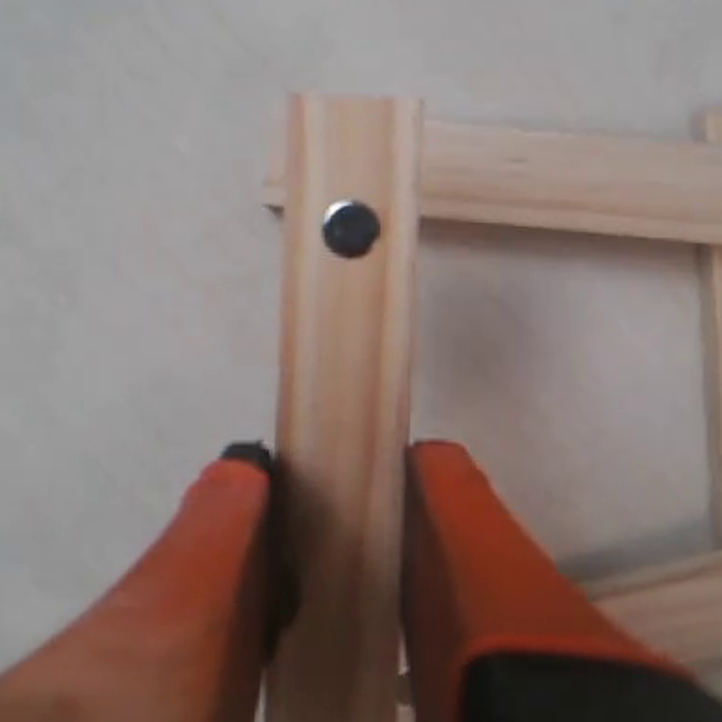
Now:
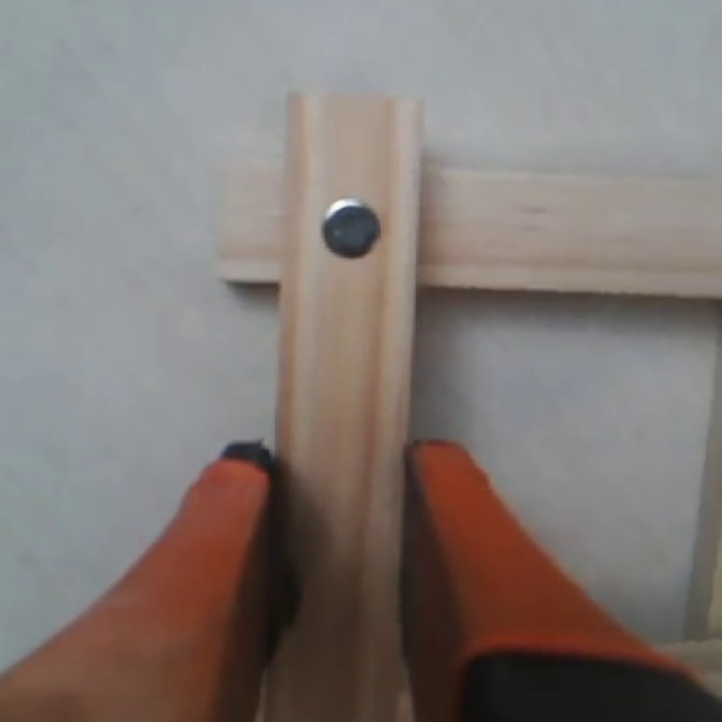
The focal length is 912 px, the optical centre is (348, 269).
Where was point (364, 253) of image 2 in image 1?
moved
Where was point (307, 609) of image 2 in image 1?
on the gripper
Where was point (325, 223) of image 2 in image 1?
moved
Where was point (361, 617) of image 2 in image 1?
on the gripper
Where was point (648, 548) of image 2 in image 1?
[664, 474]
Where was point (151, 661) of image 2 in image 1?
on the gripper
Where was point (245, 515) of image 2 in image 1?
on the gripper
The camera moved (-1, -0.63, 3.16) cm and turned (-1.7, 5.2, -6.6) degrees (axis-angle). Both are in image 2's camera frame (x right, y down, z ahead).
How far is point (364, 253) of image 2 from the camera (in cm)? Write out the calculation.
In image 1: it moved, so can't triangulate
Depth ≈ 11.0 cm
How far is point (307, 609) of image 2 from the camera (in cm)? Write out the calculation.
In image 1: it moves with the camera, so can't triangulate
Depth ≈ 7.8 cm
